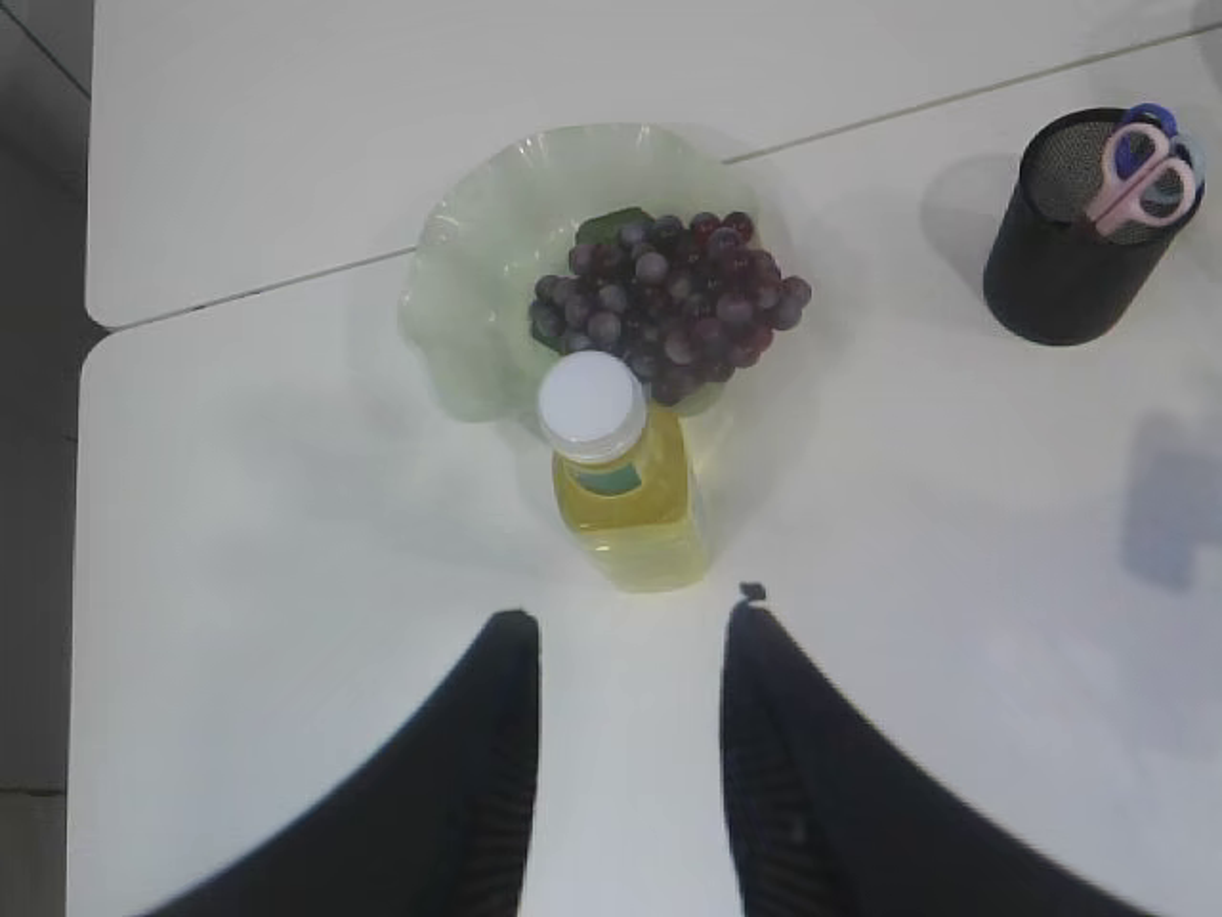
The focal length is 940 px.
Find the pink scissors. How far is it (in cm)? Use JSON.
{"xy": [1114, 209], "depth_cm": 48.0}
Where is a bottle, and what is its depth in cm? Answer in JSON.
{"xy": [621, 472], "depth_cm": 38.0}
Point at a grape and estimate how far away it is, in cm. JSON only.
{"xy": [652, 266], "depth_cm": 51.4}
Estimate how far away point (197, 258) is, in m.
0.68
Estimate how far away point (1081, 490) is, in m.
0.51
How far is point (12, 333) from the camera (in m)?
1.14
